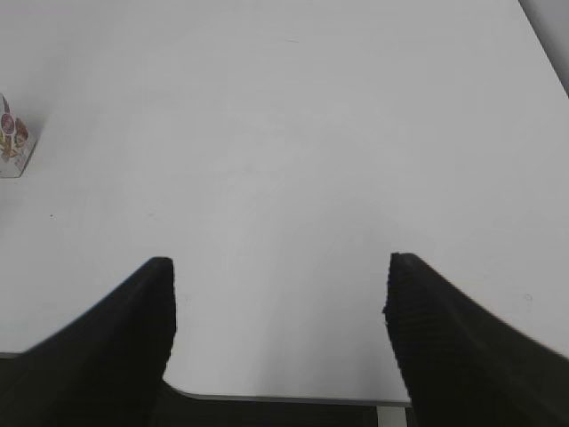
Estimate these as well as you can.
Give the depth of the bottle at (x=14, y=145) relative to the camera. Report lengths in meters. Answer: 0.405 metres
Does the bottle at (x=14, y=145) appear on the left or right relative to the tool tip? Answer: Left
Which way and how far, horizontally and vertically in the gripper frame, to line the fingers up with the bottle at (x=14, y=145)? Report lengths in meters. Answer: 0.241 metres to the left, then 0.051 metres down
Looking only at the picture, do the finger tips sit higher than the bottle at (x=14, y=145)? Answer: No
